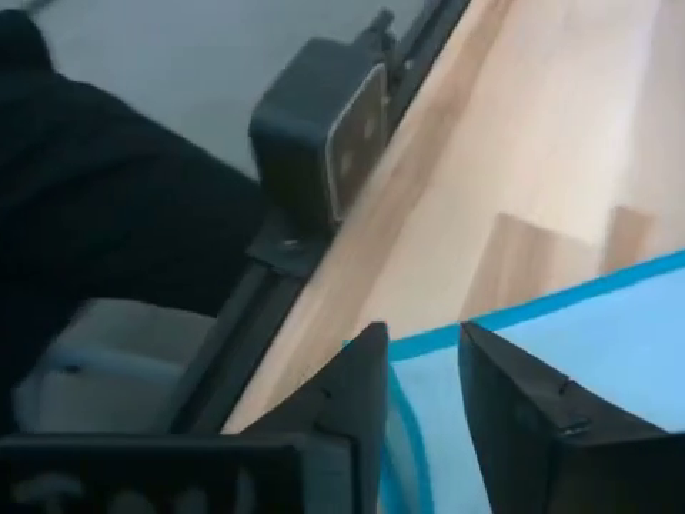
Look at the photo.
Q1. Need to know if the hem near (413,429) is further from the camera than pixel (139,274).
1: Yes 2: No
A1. 2

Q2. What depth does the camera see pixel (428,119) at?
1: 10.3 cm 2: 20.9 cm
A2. 2

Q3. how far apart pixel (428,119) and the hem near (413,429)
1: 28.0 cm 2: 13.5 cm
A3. 2

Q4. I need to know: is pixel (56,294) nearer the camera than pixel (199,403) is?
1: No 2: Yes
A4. 1

